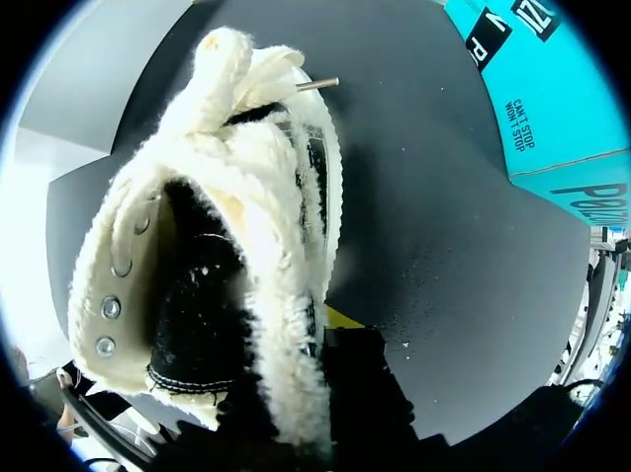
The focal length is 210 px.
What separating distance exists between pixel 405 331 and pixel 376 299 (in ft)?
0.12

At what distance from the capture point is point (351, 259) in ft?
0.41

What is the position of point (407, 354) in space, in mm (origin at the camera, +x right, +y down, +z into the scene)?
(69, 90, 127)

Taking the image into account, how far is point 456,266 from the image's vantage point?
12.4cm

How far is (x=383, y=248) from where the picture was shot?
0.410ft

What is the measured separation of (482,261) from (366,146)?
4.87 inches

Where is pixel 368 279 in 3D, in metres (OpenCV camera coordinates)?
(0.033, 0.028, 0.126)

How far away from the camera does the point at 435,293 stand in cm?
12.5

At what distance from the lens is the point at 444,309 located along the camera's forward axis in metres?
0.12

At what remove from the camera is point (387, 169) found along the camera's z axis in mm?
123

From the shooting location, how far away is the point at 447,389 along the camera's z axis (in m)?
0.13

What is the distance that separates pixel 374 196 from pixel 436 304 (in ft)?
0.29

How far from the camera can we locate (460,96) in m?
0.12

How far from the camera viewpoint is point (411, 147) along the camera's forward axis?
122 mm

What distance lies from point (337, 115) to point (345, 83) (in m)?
0.03

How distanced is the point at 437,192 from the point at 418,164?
2.3 cm

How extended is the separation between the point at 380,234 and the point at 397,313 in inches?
2.18

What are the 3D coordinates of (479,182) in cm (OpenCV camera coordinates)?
(12.6, -4.1, 12.0)
